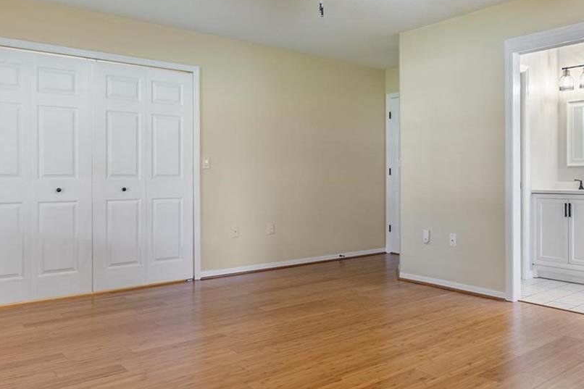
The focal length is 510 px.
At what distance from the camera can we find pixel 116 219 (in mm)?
4932

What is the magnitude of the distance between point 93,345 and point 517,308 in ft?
9.87

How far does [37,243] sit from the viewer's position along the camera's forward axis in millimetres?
4577

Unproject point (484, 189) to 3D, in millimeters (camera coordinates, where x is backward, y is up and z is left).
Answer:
(-4239, 45, -1676)

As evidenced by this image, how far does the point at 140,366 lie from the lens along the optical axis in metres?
2.95

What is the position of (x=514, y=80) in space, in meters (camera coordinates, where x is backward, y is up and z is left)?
(-3.98, 0.94, -1.83)

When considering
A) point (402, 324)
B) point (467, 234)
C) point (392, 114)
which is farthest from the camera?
point (392, 114)

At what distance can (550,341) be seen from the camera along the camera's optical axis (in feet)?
9.88

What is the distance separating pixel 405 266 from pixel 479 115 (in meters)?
1.70

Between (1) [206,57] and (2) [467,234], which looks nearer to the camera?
(2) [467,234]

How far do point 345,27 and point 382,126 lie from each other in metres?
2.13

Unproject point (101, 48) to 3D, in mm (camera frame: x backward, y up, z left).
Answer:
(-4807, 1304, 1650)

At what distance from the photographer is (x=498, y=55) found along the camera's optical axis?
4081mm

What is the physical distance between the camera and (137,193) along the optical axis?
5.03m

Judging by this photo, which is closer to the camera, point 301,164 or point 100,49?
point 100,49

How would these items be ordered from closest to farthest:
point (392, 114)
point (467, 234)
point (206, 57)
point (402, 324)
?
point (402, 324) < point (467, 234) < point (206, 57) < point (392, 114)

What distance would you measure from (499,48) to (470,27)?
1.28ft

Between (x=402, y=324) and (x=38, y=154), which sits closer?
(x=402, y=324)

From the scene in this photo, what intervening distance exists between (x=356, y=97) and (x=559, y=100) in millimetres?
2439

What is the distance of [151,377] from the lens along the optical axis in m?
2.77

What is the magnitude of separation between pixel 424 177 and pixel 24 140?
347 cm

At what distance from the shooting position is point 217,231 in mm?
5513

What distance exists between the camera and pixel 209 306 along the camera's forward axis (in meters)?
4.27
